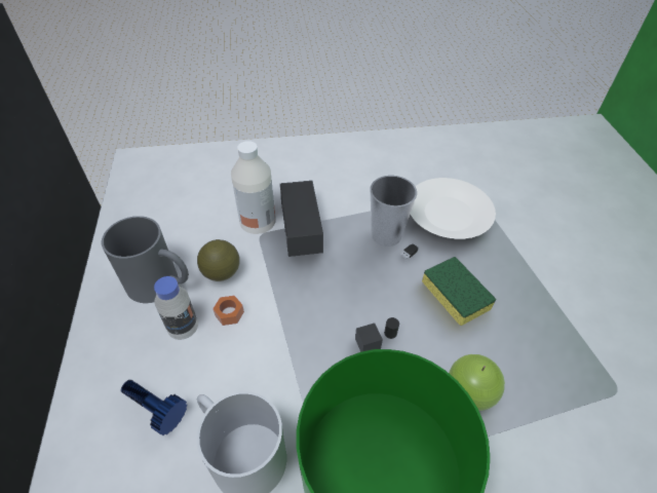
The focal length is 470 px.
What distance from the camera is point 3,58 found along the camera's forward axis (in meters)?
0.751

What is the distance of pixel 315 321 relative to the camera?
2.325ft

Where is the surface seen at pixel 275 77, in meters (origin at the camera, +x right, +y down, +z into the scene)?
(-0.314, -1.004, 2.781)

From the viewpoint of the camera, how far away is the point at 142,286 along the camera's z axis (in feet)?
2.282

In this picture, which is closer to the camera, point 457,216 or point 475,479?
point 475,479

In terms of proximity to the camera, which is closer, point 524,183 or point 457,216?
point 457,216

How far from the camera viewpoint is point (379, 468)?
56.9 cm

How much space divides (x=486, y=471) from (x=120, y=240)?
22.91 inches

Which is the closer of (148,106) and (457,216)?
(457,216)

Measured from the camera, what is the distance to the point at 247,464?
0.571 meters

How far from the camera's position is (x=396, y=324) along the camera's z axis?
2.218 feet

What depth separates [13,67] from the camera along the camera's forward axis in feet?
2.555

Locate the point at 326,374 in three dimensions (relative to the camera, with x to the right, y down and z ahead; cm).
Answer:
(-0.2, 14.6, 53.3)

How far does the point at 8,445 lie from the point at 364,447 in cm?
50.9

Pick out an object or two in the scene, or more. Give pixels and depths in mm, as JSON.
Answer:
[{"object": "block", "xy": [301, 219], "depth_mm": 783}, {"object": "mug", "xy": [144, 264], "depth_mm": 666}, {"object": "bolt", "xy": [160, 409], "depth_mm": 571}, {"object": "ball", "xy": [218, 260], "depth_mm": 712}]

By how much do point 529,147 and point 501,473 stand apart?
692 millimetres

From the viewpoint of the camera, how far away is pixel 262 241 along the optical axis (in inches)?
32.05

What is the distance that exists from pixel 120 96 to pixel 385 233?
237.9 cm
